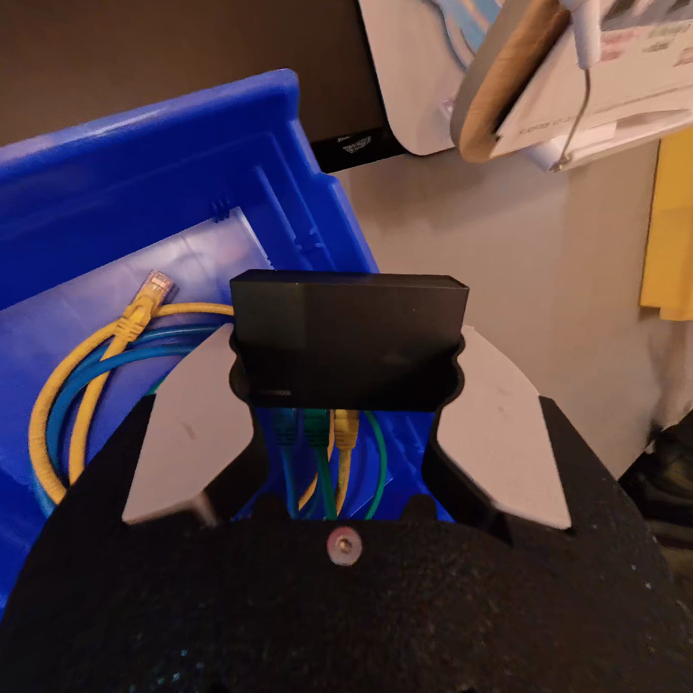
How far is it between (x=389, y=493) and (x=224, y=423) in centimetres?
23.4

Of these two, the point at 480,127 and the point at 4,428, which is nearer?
the point at 480,127

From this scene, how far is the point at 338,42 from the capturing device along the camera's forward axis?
197 millimetres

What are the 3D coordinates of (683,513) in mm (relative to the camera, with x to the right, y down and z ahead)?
(567, 281, 489)

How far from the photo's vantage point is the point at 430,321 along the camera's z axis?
0.105 metres

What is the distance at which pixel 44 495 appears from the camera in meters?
0.157

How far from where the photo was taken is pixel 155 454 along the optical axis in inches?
2.67

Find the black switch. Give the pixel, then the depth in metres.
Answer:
(348,334), 0.106 metres

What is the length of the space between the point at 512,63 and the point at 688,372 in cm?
80.4

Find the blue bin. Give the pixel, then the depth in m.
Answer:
(150, 157), 0.096 m

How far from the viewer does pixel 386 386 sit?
116mm

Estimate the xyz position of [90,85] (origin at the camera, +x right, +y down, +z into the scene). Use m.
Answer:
(-0.131, -0.133, 0.148)

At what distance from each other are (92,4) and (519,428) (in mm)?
264

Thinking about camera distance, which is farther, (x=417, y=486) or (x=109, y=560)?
(x=417, y=486)

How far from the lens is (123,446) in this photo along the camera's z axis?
0.070m

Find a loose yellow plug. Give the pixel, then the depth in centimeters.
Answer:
[155, 288], 15.1 centimeters

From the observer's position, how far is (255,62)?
0.178m

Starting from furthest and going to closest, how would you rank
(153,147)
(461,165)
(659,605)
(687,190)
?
(687,190)
(461,165)
(153,147)
(659,605)

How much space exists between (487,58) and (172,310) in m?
0.178

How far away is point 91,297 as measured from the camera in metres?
0.160
